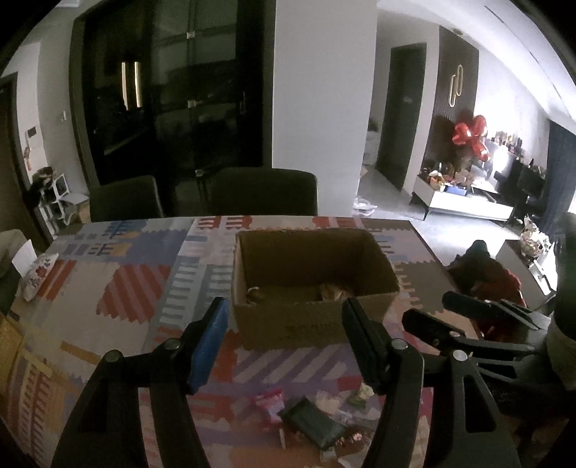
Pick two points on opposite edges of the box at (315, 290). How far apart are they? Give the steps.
Physical size: about 20.1 cm
Edges: (312, 230), (318, 346)
Size in pixels = sqrt((318 - 312)^2 + (346 - 230)^2) = 116 px
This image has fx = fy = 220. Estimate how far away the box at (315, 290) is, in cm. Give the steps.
Distance = focal length * physical size / size in pixels = 220 * 20.1 / 116 = 38.1 cm
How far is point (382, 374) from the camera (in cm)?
6.6
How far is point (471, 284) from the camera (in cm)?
54.5
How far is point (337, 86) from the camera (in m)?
1.03
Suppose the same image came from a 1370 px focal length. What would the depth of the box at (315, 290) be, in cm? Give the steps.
Distance = focal length * physical size / size in pixels = 1370 * 20.1 / 116 = 237.4 cm
